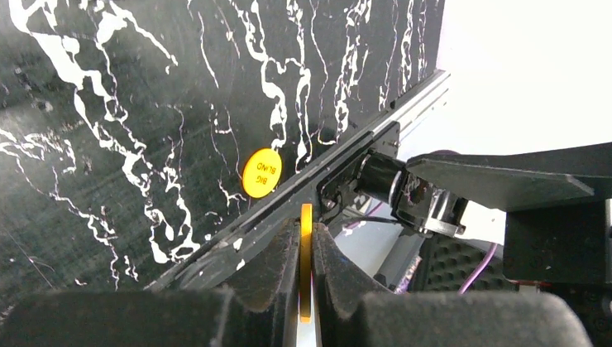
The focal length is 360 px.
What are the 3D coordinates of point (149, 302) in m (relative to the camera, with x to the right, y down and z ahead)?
(-0.014, 0.012, 0.033)

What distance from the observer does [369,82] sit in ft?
1.487

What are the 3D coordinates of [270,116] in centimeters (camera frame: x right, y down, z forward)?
(-3.2, -5.3, 33.5)

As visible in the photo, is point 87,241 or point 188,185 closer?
point 87,241

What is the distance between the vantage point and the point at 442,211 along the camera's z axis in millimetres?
414

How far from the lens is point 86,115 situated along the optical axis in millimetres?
211

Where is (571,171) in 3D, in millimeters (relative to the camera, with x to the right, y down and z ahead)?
(112, -1, 148)

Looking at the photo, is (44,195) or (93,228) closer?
(44,195)

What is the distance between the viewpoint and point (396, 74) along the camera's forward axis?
0.507 m

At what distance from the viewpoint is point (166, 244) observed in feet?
0.953

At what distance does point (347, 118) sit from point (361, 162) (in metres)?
0.075

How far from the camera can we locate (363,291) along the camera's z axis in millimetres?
76

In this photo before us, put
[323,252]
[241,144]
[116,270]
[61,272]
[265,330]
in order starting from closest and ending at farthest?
1. [265,330]
2. [323,252]
3. [61,272]
4. [116,270]
5. [241,144]

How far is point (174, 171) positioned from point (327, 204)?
23.9cm

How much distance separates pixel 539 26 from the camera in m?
0.528

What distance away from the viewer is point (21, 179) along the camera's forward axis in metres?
0.196

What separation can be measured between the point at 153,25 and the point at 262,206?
202 mm

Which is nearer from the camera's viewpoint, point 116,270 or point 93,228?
point 93,228

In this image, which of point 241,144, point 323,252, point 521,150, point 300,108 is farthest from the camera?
point 521,150

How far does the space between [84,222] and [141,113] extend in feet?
0.260

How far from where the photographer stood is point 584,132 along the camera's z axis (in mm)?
562

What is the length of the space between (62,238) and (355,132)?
1.120 feet

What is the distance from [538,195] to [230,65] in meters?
0.224
